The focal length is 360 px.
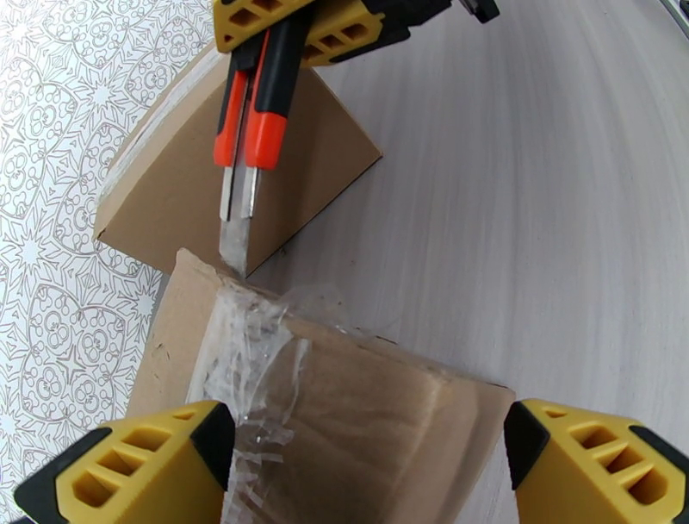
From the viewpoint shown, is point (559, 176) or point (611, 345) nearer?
point (611, 345)

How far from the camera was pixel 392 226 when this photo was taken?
0.981 feet

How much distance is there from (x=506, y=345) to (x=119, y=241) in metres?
0.313

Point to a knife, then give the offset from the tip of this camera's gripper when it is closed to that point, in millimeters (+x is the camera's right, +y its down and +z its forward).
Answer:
(267, 129), offset (-36, -90, 28)

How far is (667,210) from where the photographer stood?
187 millimetres

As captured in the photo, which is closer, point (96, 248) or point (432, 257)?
point (432, 257)

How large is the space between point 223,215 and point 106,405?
47.1cm

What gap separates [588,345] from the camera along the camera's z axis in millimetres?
191

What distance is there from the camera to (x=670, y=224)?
0.601ft

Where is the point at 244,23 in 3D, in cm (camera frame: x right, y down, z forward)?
(-4.3, -8.0, 10.3)

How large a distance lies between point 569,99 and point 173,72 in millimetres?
584

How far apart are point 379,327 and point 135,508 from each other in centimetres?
23.6

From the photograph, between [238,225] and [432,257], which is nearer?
[238,225]

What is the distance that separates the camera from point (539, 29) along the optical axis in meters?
0.303

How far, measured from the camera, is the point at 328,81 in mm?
435

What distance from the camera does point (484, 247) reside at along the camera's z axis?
253mm

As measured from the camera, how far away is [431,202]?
0.289m

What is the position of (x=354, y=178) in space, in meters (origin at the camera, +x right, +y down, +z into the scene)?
(-0.011, -0.066, 0.334)
